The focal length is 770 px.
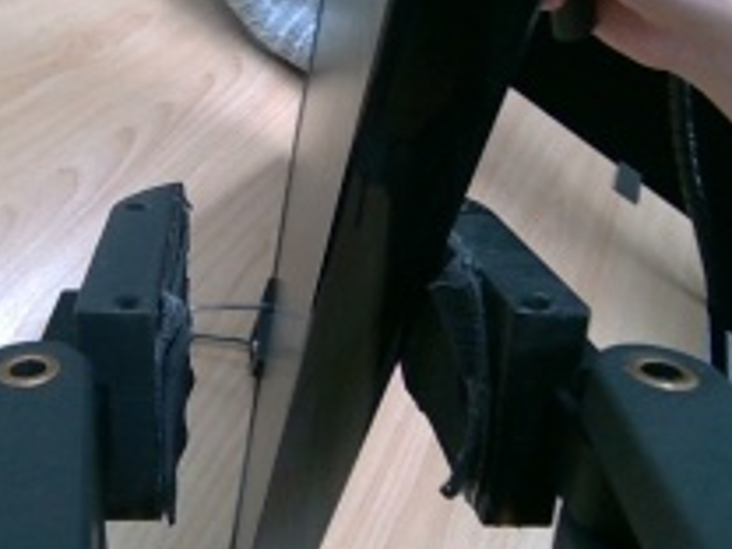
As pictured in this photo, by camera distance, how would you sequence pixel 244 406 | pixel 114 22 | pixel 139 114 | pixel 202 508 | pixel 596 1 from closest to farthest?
1. pixel 202 508
2. pixel 244 406
3. pixel 139 114
4. pixel 114 22
5. pixel 596 1

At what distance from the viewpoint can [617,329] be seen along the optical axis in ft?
1.67

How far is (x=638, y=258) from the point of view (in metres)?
0.58

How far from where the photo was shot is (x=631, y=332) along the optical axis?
517 mm

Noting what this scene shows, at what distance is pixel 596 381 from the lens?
0.08 meters

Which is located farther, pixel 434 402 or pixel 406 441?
pixel 406 441

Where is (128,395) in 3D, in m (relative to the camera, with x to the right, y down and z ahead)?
(-0.025, 0.013, 0.078)

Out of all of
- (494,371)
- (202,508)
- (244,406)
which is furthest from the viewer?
(244,406)

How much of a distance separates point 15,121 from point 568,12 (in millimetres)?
334

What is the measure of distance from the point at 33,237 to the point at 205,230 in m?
0.09

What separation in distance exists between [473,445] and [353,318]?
19 mm

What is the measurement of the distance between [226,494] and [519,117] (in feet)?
1.38

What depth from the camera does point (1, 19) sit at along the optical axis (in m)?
0.38

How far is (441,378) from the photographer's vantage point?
0.09 meters

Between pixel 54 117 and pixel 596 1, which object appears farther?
pixel 596 1

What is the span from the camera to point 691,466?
68 mm

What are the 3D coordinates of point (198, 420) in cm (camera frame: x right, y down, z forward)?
(-6.8, 5.9, 30.6)

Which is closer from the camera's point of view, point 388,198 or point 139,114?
point 388,198

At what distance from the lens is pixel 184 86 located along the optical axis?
16.99 inches

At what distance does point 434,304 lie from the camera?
89 mm

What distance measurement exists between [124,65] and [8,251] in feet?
0.52

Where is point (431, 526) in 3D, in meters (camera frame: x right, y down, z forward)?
(0.026, 0.106, 0.339)

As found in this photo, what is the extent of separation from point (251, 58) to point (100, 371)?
1.432ft
